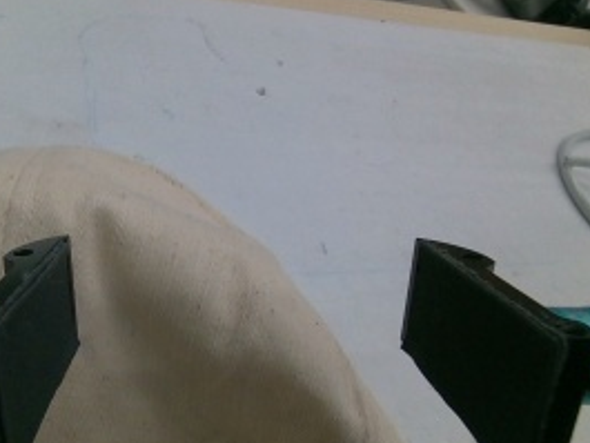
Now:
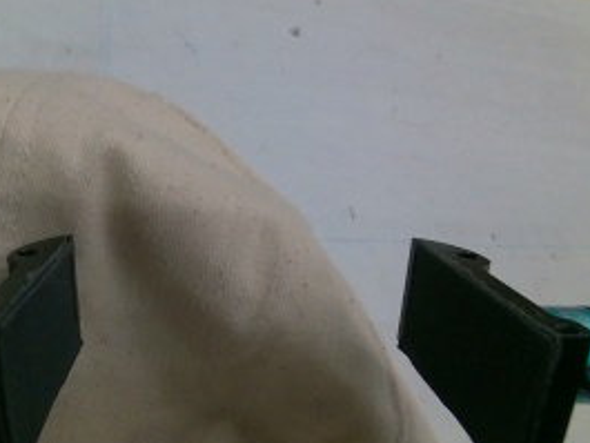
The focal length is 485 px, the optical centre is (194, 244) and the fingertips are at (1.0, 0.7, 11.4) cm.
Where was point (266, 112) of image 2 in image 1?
[238, 165]
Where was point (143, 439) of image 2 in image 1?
out of view
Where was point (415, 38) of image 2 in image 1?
[371, 88]
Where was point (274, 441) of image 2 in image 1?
out of view
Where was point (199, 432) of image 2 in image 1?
out of view
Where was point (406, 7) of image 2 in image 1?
[361, 61]
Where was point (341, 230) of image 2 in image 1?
[314, 264]
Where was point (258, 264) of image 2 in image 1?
[230, 296]
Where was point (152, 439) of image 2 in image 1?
out of view
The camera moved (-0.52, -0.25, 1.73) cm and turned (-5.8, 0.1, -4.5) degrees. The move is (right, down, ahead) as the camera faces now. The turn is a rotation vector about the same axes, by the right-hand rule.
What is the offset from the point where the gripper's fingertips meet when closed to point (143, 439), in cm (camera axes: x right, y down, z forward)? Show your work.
Match in image 1: out of view, so can't triangulate
Estimated depth ≈ 9.9 cm
Right of the camera = (x − centre x) × depth / focal length = (143 − 194) × 9.9 / 485 = -1.0 cm
Down from the camera = (y − centre y) × depth / focal length = (439 − 244) × 9.9 / 485 = 4.0 cm
Offset = (right, down, depth) − fingertips = (-1.0, 4.0, 9.9) − (1.0, 0.7, 11.4) = (-2.0, 3.3, -1.5) cm
Between the fingers? no
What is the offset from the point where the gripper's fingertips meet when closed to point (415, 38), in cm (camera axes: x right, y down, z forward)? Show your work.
Match in image 1: (371, 88)
Lens distortion: small
Corrected for the turn = (371, 88) rotated by (5.8, -0.1, 4.5) degrees = (391, 47)
Disparity in x = 391 − 415 = -24 px
Pixels from centre = 391 − 194 = 197 px
Depth = (focal length × move right − pixels from centre × move ahead) / disparity = (485 × (-0.52) − 197 × 1.73) / (-24) = (-252.2 − 340.81) / (-24) = -593.01 / (-24) = 24.7 cm
Right of the camera ≈ 11.4 cm
Down from the camera ≈ -10.6 cm
Offset = (right, down, depth) − fingertips = (11.4, -10.6, 24.7) − (1.0, 0.7, 11.4) = (10.4, -11.3, 13.3) cm
Between the fingers? no
